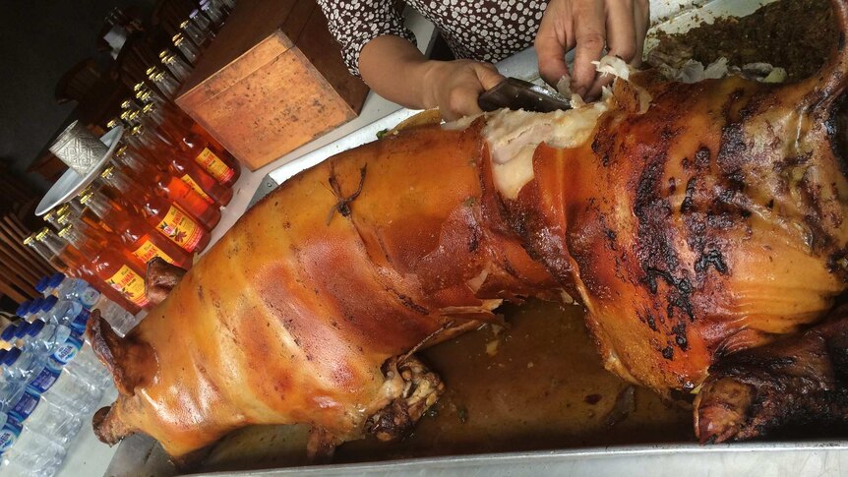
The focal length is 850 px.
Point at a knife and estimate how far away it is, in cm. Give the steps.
Position in the image: (520, 97)
Opposite edges: (480, 94), (570, 103)
Apparent size = √((570 − 480)² + (103 − 94)²) = 90 px
Actual size ≈ 11.0 cm
Depth = focal length × actual size / apparent size = 850 × 11.0 / 90 = 103.9 cm
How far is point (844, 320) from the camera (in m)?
0.827
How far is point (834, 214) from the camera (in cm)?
80.1
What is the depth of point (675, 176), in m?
0.857
